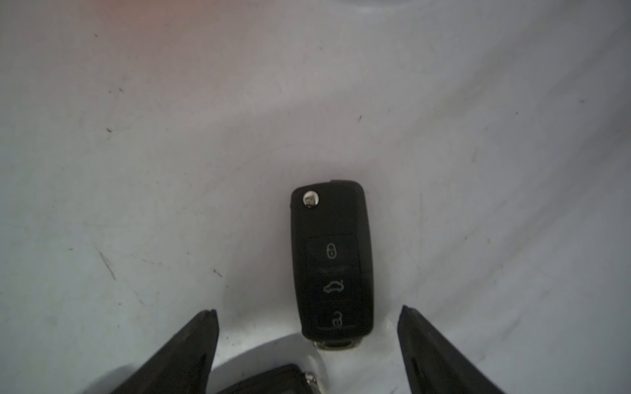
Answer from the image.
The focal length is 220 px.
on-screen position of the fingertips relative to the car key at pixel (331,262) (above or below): below
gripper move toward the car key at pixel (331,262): right by 0.9 cm; up by 2.5 cm; forward by 0.7 cm
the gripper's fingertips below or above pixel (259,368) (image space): above
